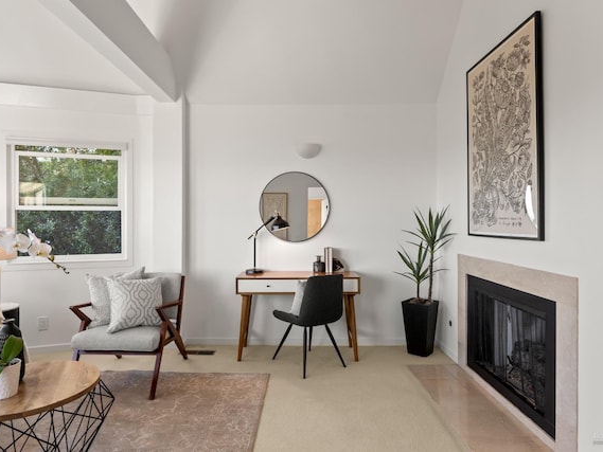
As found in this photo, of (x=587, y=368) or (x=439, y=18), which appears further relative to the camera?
(x=439, y=18)

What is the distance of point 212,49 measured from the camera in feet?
11.3

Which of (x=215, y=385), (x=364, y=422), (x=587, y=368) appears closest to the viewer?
(x=587, y=368)

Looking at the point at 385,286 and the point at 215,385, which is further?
the point at 385,286

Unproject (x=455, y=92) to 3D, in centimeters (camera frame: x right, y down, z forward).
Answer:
(138, -120, 342)

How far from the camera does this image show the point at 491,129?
270 cm

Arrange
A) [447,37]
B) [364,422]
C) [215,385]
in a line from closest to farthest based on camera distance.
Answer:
[364,422], [215,385], [447,37]

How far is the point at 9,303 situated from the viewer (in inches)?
131

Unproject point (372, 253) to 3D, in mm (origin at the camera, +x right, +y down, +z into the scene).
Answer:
(722, 281, 3863)

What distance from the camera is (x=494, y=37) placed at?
2.72 metres

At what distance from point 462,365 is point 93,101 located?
419 cm

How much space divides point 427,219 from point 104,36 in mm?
3140

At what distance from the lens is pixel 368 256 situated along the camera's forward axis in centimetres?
386

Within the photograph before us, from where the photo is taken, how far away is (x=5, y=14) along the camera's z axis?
121 inches

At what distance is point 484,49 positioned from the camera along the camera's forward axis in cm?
285

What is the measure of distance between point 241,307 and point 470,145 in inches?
101

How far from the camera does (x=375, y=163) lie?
3.86m

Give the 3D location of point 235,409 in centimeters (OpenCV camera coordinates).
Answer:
(-44, 121, 248)

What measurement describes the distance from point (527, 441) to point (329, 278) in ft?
5.26

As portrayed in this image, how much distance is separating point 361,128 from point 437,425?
2.71 m

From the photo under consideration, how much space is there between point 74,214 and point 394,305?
3358mm

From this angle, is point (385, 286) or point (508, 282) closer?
point (508, 282)

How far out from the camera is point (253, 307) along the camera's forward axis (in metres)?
3.86
